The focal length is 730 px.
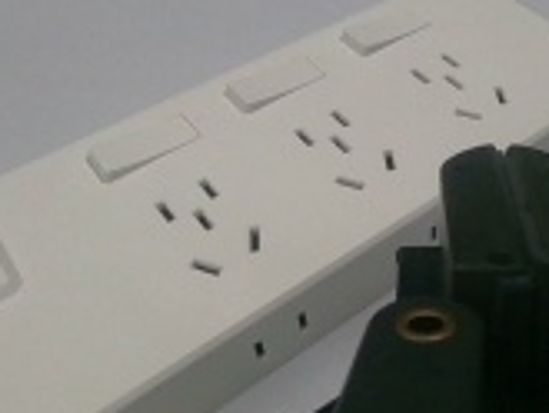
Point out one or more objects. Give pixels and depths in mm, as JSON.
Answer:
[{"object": "power strip", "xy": [221, 228], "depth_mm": 197}]

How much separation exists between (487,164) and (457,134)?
11.2 centimetres

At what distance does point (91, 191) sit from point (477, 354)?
161mm

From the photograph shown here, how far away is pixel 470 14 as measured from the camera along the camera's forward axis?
245mm

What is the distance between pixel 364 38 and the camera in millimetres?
240

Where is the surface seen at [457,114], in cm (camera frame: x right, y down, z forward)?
(5.5, -2.8, 21.2)

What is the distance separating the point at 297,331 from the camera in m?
0.190

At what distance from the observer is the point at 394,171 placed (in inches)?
7.91

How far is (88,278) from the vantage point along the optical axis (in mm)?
191

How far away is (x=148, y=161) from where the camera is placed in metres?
0.215

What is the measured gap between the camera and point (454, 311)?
0.237 feet

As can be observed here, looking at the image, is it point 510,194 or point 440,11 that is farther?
point 440,11

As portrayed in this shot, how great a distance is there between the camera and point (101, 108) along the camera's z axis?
273 millimetres

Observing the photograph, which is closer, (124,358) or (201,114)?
(124,358)

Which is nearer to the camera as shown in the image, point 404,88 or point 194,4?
point 404,88

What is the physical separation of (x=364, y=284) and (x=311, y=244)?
1.9cm

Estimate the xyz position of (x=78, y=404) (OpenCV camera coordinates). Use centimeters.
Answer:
(-4.1, 4.2, 17.0)

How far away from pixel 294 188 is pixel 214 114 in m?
0.040
